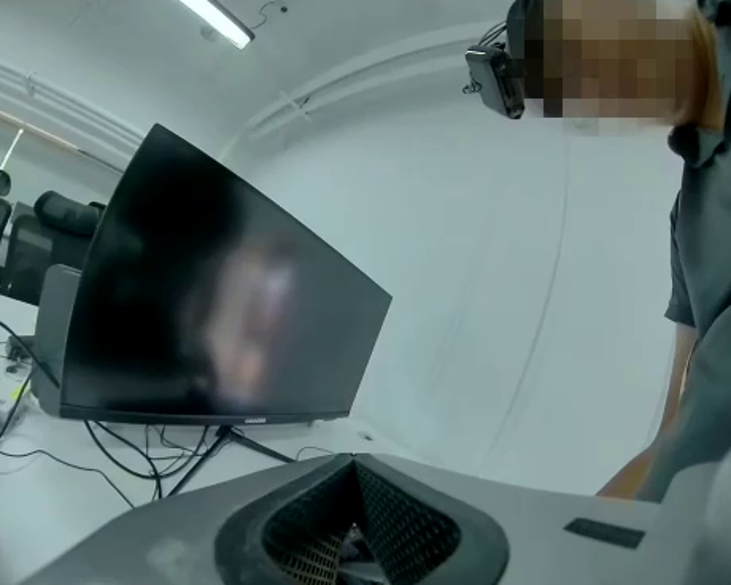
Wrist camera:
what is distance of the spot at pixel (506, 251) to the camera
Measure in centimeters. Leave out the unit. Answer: 93.3
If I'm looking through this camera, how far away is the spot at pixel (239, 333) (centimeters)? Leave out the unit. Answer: 33.2
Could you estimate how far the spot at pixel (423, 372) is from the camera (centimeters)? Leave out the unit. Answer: 89.7
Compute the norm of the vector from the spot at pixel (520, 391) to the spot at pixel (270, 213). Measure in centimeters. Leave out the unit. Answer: 88.1
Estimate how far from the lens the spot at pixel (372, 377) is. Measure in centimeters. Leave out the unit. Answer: 99.5
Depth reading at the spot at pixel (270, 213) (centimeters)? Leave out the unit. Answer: 34.3
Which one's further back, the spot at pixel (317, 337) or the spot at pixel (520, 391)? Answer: spot at pixel (520, 391)
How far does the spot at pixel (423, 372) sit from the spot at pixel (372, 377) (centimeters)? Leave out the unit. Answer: 22.8
